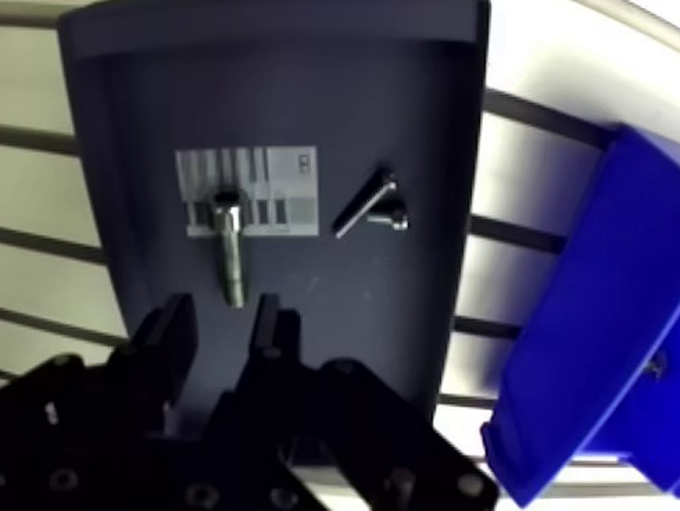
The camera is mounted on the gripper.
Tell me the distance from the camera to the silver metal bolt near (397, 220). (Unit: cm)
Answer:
18.8
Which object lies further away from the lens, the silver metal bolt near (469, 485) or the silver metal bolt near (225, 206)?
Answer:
silver metal bolt near (225, 206)
